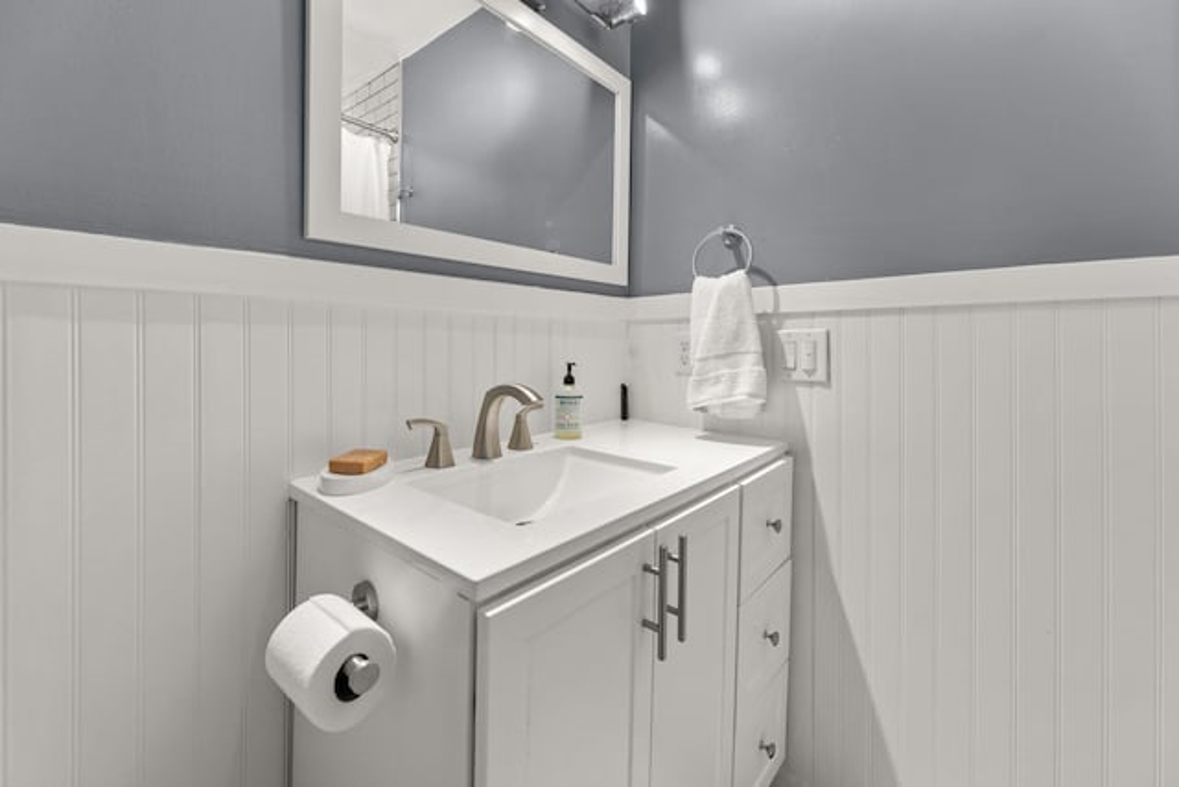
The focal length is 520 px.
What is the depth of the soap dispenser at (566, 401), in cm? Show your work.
Edges: (569, 361), (567, 440)
Actual size: about 18.7 cm
Size in pixels = sqrt((569 - 567)^2 + (440 - 361)^2) = 79 px
Distance = focal length * actual size / size in pixels = 520 * 18.7 / 79 = 123.1 cm
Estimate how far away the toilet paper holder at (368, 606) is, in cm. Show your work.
Edges: (370, 581), (350, 700)
Actual size: about 12.9 cm
Size in pixels = sqrt((370 - 350)^2 + (700 - 581)^2) = 121 px
Distance = focal length * actual size / size in pixels = 520 * 12.9 / 121 = 55.4 cm
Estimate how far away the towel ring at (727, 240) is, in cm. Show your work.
Edges: (693, 251), (753, 251)
Actual size: about 15.2 cm
Size in pixels = 753 - 693 = 60 px
Distance = focal length * actual size / size in pixels = 520 * 15.2 / 60 = 131.7 cm
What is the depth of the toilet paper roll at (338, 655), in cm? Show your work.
Edges: (278, 622), (378, 701)
Actual size: about 13.3 cm
Size in pixels = sqrt((378 - 278)^2 + (701 - 622)^2) = 127 px
Distance = focal length * actual size / size in pixels = 520 * 13.3 / 127 = 54.5 cm
